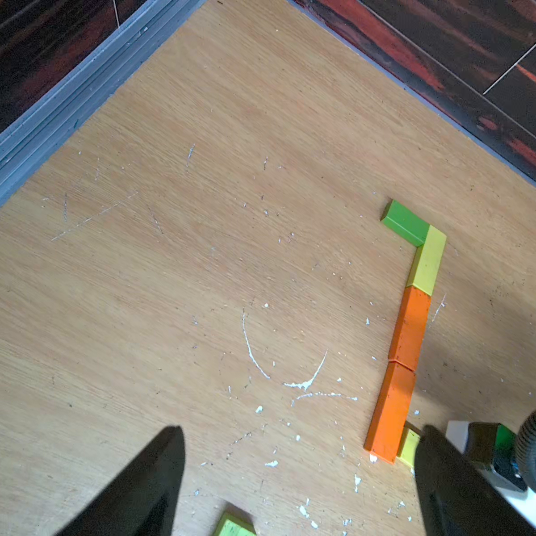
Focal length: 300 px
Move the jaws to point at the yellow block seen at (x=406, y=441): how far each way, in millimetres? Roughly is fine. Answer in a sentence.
You point straight at the yellow block seen at (x=406, y=441) after moving 119 mm right and 205 mm down.
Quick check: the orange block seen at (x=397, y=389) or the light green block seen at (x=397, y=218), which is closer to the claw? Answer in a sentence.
For the orange block seen at (x=397, y=389) versus the light green block seen at (x=397, y=218), the item nearer the tool tip is the orange block.
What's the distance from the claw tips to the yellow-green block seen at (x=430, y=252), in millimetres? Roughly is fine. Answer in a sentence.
The yellow-green block seen at (x=430, y=252) lies roughly 349 mm from the fingertips.
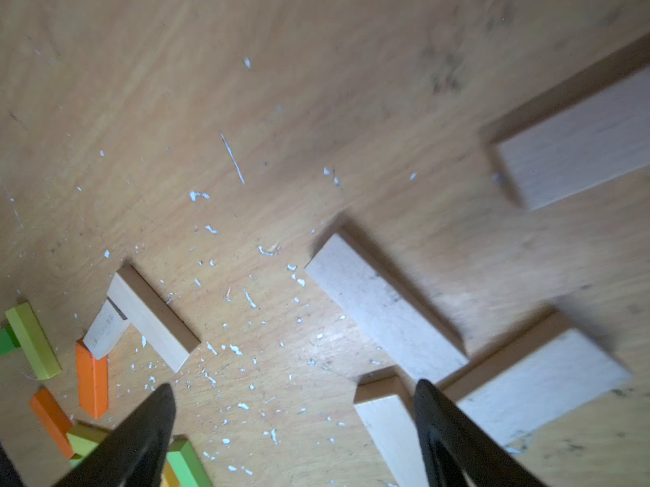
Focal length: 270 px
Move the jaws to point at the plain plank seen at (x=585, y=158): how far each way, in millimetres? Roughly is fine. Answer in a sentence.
You point straight at the plain plank seen at (x=585, y=158) after moving 106 mm right and 69 mm up.
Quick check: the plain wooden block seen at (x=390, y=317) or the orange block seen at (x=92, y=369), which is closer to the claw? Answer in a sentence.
For the plain wooden block seen at (x=390, y=317) versus the orange block seen at (x=92, y=369), the item nearer the tool tip is the plain wooden block.
